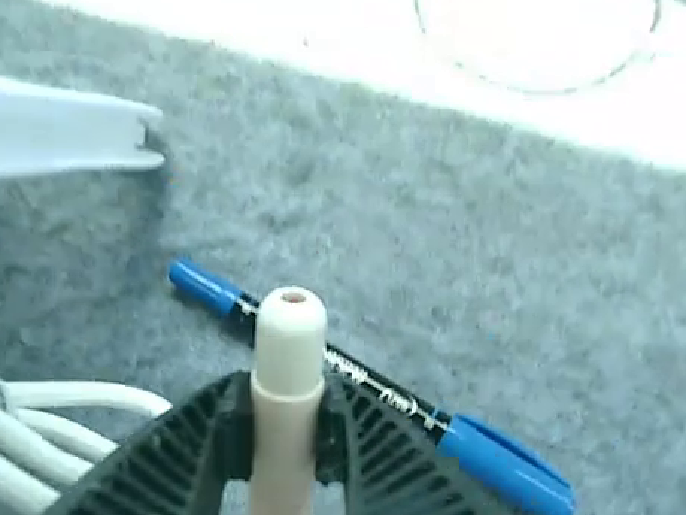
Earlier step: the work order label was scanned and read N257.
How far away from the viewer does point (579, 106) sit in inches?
9.8 inches
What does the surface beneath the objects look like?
It is a mottled grey, fabric-like surface.
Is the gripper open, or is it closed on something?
The gripper is closed on a pale, cylindrical object.
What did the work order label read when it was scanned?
The work order label read N257.
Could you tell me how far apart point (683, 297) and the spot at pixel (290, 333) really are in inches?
6.3 inches
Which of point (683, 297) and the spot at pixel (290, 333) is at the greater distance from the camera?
point (683, 297)
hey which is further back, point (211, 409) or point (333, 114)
point (333, 114)
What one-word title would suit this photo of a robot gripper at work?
Grasping
